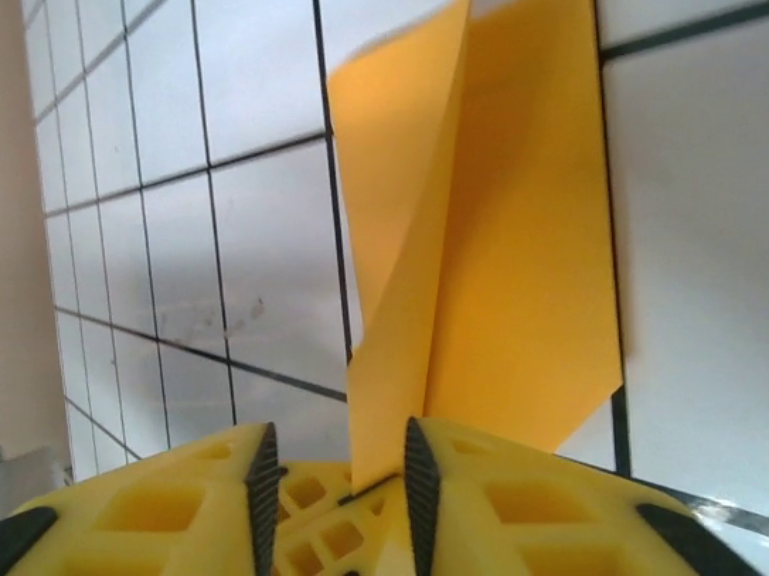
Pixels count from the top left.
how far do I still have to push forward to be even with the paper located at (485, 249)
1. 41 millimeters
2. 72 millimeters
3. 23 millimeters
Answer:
2. 72 millimeters
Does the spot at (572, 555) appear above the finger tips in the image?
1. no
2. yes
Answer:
1. no
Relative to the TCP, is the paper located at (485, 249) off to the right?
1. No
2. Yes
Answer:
2. Yes
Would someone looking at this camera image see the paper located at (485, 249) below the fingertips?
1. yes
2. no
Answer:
2. no
